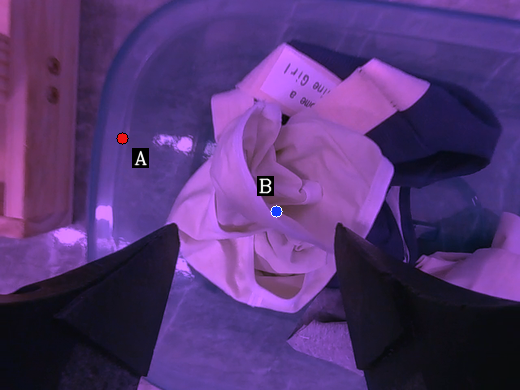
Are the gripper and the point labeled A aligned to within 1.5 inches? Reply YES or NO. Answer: NO
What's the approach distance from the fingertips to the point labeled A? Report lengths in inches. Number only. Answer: 2.4
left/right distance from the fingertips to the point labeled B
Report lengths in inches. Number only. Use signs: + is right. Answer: 0.4
